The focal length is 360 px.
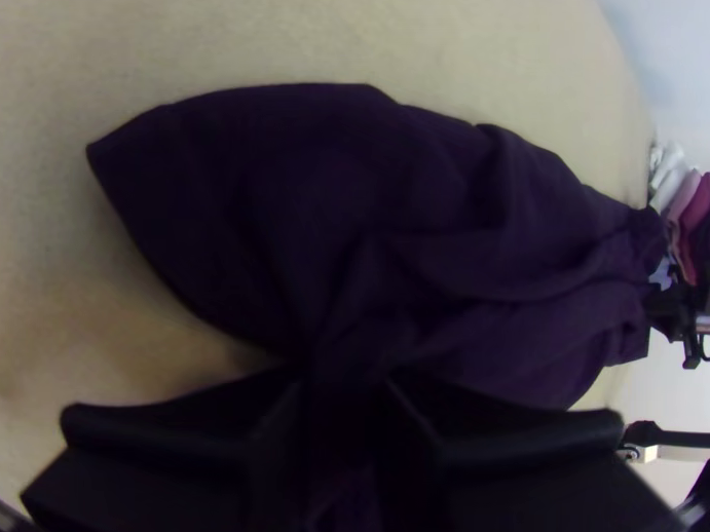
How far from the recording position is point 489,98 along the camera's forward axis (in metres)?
0.142

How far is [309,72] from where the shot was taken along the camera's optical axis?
9.1cm

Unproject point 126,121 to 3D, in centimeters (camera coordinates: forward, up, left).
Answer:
(6.6, 3.5, 5.4)

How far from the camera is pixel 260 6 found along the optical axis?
0.078 m

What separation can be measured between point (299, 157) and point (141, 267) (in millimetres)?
49

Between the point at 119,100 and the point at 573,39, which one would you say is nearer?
the point at 119,100

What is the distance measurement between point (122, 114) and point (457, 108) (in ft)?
0.392

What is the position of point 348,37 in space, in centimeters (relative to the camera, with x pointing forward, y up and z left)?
(9.7, 7.3, 0.1)

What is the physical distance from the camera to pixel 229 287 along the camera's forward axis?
0.085 m

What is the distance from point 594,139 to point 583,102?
39 millimetres

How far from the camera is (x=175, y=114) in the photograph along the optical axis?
0.069 m

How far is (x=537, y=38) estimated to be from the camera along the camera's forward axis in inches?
6.55

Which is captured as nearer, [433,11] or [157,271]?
[157,271]

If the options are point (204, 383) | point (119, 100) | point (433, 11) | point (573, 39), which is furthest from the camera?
point (573, 39)

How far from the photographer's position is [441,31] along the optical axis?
0.119m

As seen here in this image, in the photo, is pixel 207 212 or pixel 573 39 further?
pixel 573 39

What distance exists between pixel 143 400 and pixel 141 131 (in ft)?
0.228

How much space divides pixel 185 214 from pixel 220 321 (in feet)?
0.096

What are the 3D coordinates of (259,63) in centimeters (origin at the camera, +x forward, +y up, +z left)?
(8.3, 5.5, 2.5)

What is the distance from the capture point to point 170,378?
8.4 centimetres

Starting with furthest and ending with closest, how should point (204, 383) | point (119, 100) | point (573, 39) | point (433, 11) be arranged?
point (573, 39) > point (433, 11) > point (204, 383) > point (119, 100)

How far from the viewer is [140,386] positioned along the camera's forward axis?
0.079 metres

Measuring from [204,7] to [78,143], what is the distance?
4.8cm
